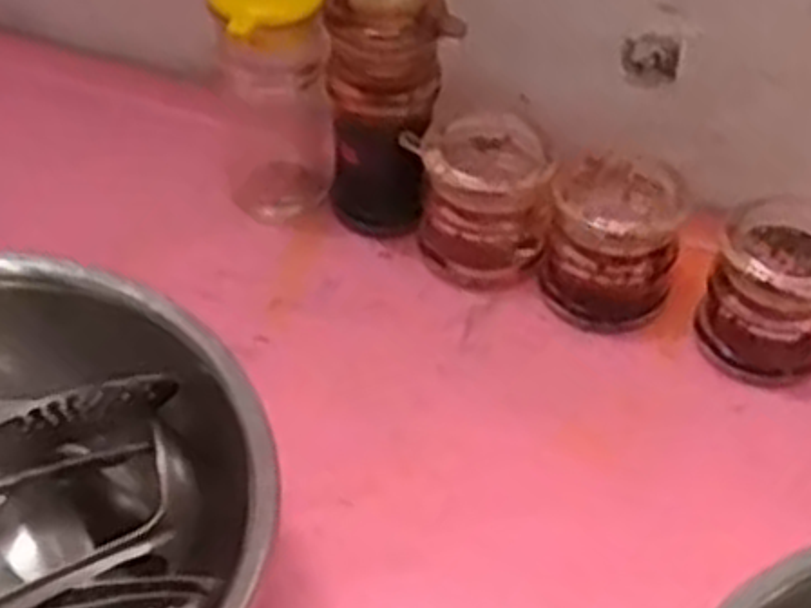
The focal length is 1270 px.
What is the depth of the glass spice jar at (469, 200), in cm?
68.1
